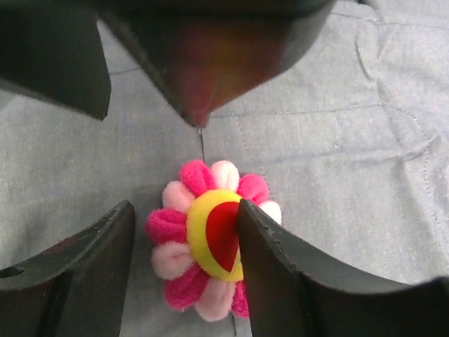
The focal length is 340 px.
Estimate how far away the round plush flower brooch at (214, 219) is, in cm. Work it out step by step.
Real span ≈ 6.5 cm
Edge pixels: (183, 309), (233, 165)
Span in pixels = √((233 - 183)² + (309 - 165)²) = 152 px
Distance = focal length × real span / span in pixels = 340 × 6.5 / 152 = 14.5 cm
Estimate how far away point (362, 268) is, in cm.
18.1
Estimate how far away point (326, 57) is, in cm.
20.0
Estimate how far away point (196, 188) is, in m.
0.147
